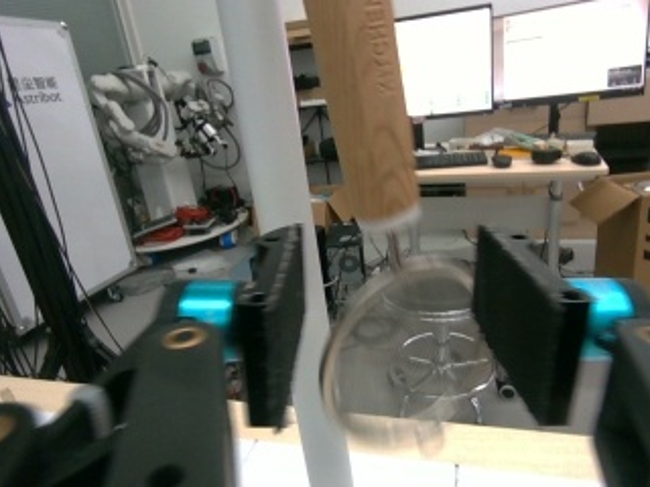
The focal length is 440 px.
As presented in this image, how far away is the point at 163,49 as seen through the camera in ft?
10.051

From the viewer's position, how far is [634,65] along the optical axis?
4.647 feet

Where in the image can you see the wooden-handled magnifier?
(362, 112)

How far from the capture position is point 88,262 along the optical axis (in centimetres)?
215.7

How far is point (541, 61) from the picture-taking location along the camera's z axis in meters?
1.508

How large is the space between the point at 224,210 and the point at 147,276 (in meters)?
0.770

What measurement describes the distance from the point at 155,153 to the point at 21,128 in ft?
4.445

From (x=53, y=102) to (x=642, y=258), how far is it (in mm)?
2372

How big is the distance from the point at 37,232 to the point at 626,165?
239.3 cm

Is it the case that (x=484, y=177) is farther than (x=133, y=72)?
No

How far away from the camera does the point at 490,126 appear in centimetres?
198.9

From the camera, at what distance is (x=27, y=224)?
1247mm

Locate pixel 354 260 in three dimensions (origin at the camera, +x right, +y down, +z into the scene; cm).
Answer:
(12.5, 7.1, 183.6)

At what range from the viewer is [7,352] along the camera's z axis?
1.363 meters

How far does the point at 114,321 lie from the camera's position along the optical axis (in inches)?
82.08

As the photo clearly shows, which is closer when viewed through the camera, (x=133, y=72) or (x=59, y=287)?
(x=59, y=287)

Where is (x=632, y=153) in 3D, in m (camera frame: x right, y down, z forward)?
(1.477, -0.434, 2.036)

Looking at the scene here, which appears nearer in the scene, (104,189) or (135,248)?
(104,189)
